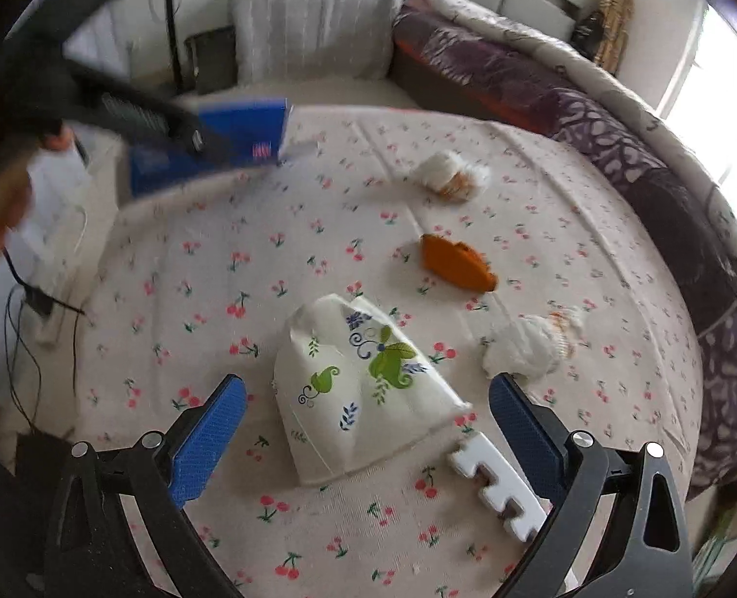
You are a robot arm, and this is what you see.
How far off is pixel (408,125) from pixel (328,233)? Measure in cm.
About 20.1 cm

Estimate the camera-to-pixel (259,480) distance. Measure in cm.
About 12.6 cm

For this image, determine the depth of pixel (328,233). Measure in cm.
About 21.1 cm

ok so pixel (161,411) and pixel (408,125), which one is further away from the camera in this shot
Pixel (408,125)

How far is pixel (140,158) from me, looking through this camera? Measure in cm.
About 10.9 cm

